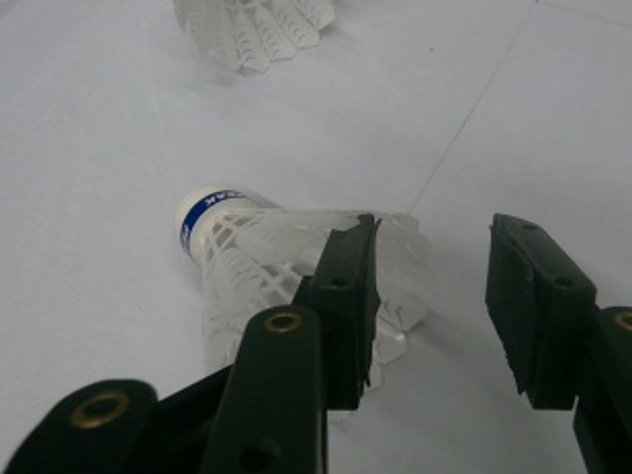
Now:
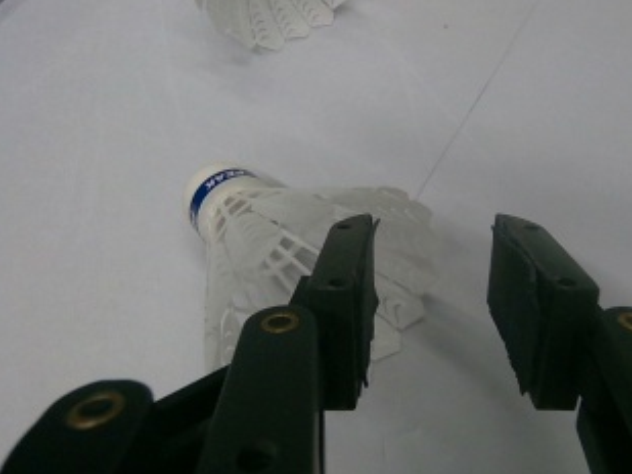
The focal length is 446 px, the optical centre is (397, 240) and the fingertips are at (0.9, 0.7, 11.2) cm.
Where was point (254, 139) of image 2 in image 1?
[240, 163]
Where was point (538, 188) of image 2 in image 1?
[531, 202]
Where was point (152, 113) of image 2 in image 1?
[136, 135]
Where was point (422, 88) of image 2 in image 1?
[409, 112]
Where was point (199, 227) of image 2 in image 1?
[191, 250]
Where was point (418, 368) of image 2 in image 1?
[419, 373]
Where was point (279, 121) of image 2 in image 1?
[265, 144]
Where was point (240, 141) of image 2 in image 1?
[226, 166]
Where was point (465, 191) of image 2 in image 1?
[457, 206]
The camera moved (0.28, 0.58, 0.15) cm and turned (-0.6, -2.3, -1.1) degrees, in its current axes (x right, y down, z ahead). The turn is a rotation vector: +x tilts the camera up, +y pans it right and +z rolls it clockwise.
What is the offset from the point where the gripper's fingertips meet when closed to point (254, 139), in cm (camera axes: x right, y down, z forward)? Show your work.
Same point in image 1: (240, 163)
Lens distortion: small
With the camera's turn undone = (240, 163) rotated by (0.6, 2.3, 1.1) degrees = (261, 156)
Parallax in y = 156 − 139 = 17 px
Pixels from centre = 156 − 240 = -84 px
Depth = (focal length × move down − pixels from centre × move ahead) ÷ parallax = (446 × 0.58 − (-84) × 0.15) ÷ 17 = (258.68 − (-12.6)) ÷ 17 = 271.28 ÷ 17 = 16.0 cm
Right of the camera = (x − centre x) × depth ÷ focal length = (254 − 397) × 16.0 ÷ 446 = -5.1 cm
Down from the camera = (y − centre y) × depth ÷ focal length = (139 − 240) × 16.0 ÷ 446 = -3.6 cm
Offset = (right, down, depth) − fingertips = (-5.1, -3.6, 16.0) − (0.9, 0.7, 11.2) = (-6.0, -4.3, 4.8) cm
Would closing now pinch that exact spot? no
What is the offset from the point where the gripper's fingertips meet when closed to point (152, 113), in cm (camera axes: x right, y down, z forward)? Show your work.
Same point in image 1: (136, 135)
Lens distortion: small
With the camera's turn undone = (136, 135) rotated by (0.6, 2.3, 1.1) degrees = (161, 128)
Parallax in y = 128 − 113 = 15 px
Pixels from centre = 128 − 240 = -112 px
Depth = (focal length × move down − pixels from centre × move ahead) ÷ parallax = (446 × 0.58 − (-112) × 0.15) ÷ 15 = (258.68 − (-16.8)) ÷ 15 = 275.48 ÷ 15 = 18.4 cm
Right of the camera = (x − centre x) × depth ÷ focal length = (152 − 397) × 18.4 ÷ 446 = -10.1 cm
Down from the camera = (y − centre y) × depth ÷ focal length = (113 − 240) × 18.4 ÷ 446 = -5.2 cm
Offset = (right, down, depth) − fingertips = (-10.1, -5.2, 18.4) − (0.9, 0.7, 11.2) = (-11.0, -5.9, 7.2) cm
Would closing now pinch that exact spot? no
